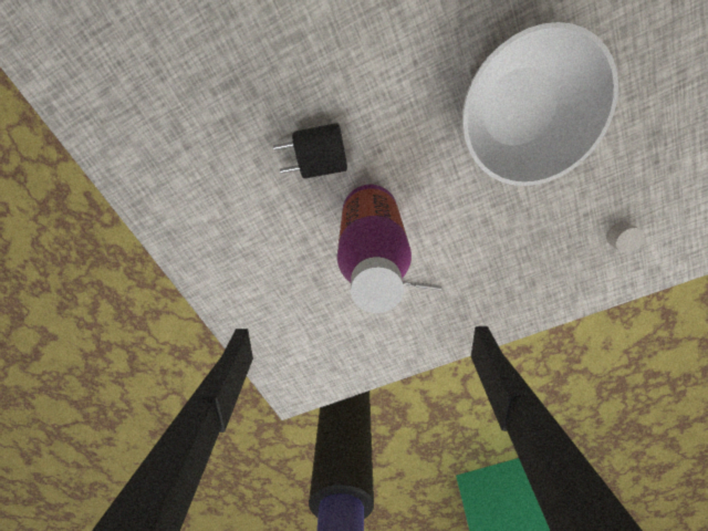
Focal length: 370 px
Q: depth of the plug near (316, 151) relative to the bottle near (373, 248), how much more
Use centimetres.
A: 6.4 cm
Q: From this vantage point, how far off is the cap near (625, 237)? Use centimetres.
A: 32.7 cm
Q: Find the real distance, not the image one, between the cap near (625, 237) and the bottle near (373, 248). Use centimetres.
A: 25.2 cm
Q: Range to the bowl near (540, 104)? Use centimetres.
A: 29.0 cm
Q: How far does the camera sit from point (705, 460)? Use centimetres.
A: 175.0 cm
